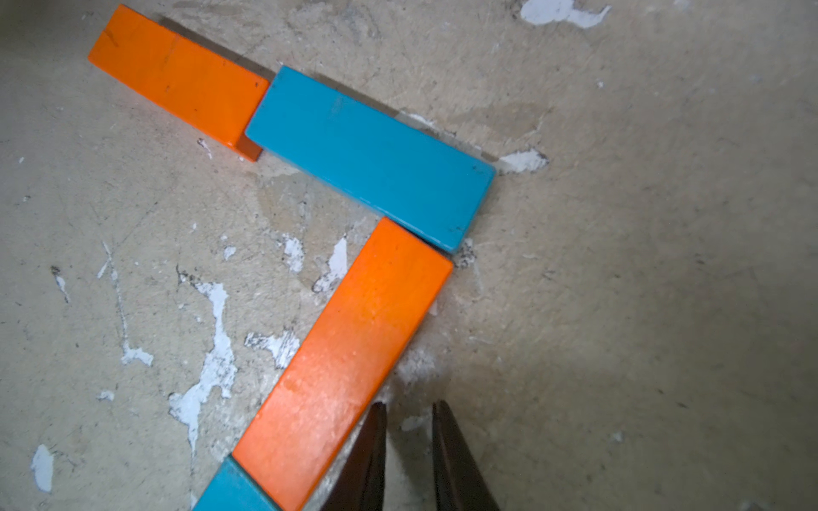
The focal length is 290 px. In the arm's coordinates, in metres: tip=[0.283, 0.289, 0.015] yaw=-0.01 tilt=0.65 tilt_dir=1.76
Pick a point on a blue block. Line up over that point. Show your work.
Blue block: pixel (393, 167)
Going straight down, the gripper lands at: (410, 413)
Offset right in the image ≈ -0.004 m
Offset up in the image ≈ 0.078 m
Image right, in the arm's axes = (cos(yaw), sin(yaw)) = (cos(-0.01), sin(-0.01)) = (1.000, -0.010)
Image up, in the arm's axes = (-sin(yaw), cos(yaw)) = (0.010, 1.000)
Move = offset right · image right + offset up · image up = -0.004 · (1.000, -0.010) + 0.078 · (0.010, 1.000) = (-0.003, 0.078) m
New position = tip + move = (0.283, 0.289) + (-0.003, 0.078) = (0.280, 0.367) m
Length of the move = √((-0.003)² + 0.078²) = 0.078 m
Lined up before the move (within 0.02 m)? 0.078 ≥ 0.02, so no
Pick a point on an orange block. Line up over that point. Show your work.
Orange block: pixel (203, 87)
Going straight down, the gripper lands at: (410, 413)
Offset right in the image ≈ -0.082 m
Offset up in the image ≈ 0.114 m
Image right, in the arm's axes = (cos(yaw), sin(yaw)) = (cos(-0.01), sin(-0.01)) = (1.000, -0.010)
Image up, in the arm's axes = (-sin(yaw), cos(yaw)) = (0.010, 1.000)
Move = offset right · image right + offset up · image up = -0.082 · (1.000, -0.010) + 0.114 · (0.010, 1.000) = (-0.081, 0.115) m
New position = tip + move = (0.283, 0.289) + (-0.081, 0.115) = (0.202, 0.404) m
Length of the move = √((-0.081)² + 0.115²) = 0.141 m
Lined up before the move (within 0.02 m)? 0.141 ≥ 0.02, so no
